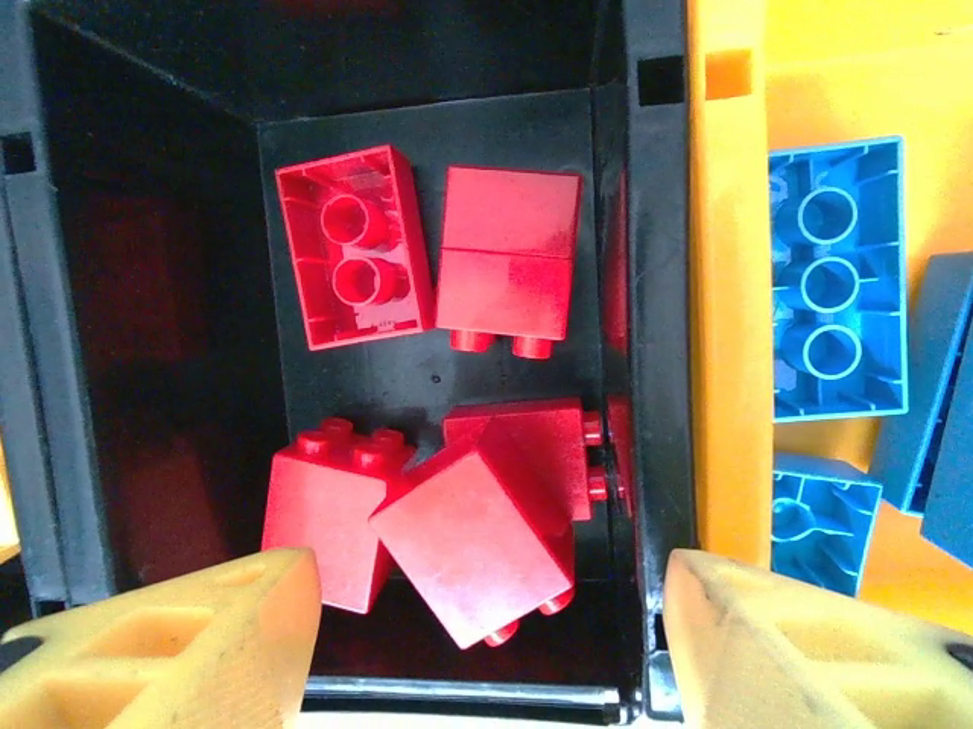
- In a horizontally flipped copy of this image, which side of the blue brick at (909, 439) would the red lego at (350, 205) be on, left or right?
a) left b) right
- b
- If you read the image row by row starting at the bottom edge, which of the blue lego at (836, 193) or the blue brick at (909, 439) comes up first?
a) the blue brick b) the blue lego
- a
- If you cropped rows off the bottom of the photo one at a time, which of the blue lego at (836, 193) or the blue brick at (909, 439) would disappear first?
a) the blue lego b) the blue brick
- b
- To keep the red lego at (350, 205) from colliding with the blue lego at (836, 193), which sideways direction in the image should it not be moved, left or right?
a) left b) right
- b
